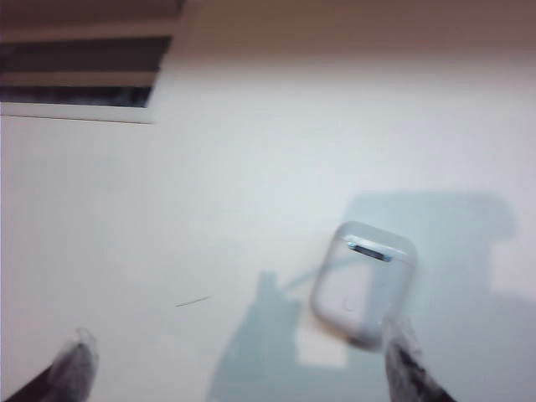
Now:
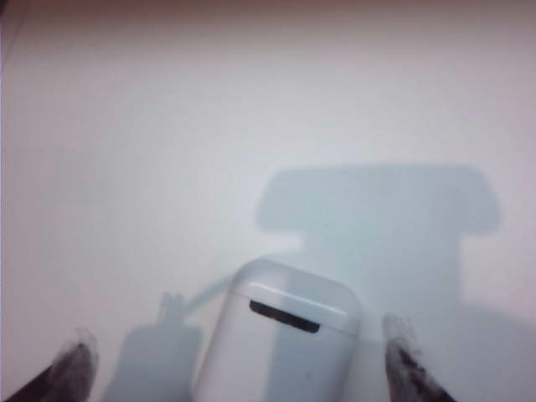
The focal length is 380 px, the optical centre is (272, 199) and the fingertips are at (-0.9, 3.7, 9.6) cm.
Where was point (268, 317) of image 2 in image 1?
[359, 252]
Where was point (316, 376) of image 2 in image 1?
[389, 285]
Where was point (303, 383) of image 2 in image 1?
[380, 289]
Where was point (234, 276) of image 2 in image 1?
[336, 231]
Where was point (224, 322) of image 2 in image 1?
[332, 254]
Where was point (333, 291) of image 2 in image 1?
[400, 242]
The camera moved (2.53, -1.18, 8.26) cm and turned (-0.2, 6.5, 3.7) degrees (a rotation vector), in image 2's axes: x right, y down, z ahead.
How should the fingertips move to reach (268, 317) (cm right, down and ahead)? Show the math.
In image 1: (359, 252)
Lens distortion: small
Without the rotation = (359, 252) rotated by (0.2, -6.5, -3.7) degrees = (318, 245)
Shift in y = 245 - 317 = -72 px
Pixels from centre = 245 - 199 = 46 px
Depth = (focal length · move down - pixels from centre · move ahead) / shift = (380 · (-1.18) - 46 · 8.26) / (-72) = (-448.4 - 379.96) / (-72) = -828.36 / (-72) = 11.5 cm
Right of the camera = (x - centre x) · depth / focal length = (268 - 272) · 11.5 / 380 = -0.1 cm
Down from the camera = (y - centre y) · depth / focal length = (317 - 199) · 11.5 / 380 = 3.6 cm
Offset = (right, down, depth) - fingertips = (-0.1, 3.6, 11.5) - (-0.9, 3.7, 9.6) = (0.8, -0.1, 1.9) cm
Between the fingers? no
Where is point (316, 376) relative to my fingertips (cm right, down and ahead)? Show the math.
In image 1: (389, 285)
Lens distortion: small
Without the rotation = (389, 285) rotated by (0.2, -6.5, -3.7) degrees = (348, 275)
Shift in y = 275 - 376 = -101 px
Pixels from centre = 275 - 199 = 76 px
Depth = (focal length · move down - pixels from centre · move ahead) / shift = (380 · (-1.18) - 76 · 8.26) / (-101) = (-448.4 - 627.76) / (-101) = -1076.16 / (-101) = 10.7 cm
Right of the camera = (x - centre x) · depth / focal length = (316 - 272) · 10.7 / 380 = 1.2 cm
Down from the camera = (y - centre y) · depth / focal length = (376 - 199) · 10.7 / 380 = 5.0 cm
Offset = (right, down, depth) - fingertips = (1.2, 5.0, 10.7) - (-0.9, 3.7, 9.6) = (2.1, 1.3, 1.1) cm
Between the fingers? maybe
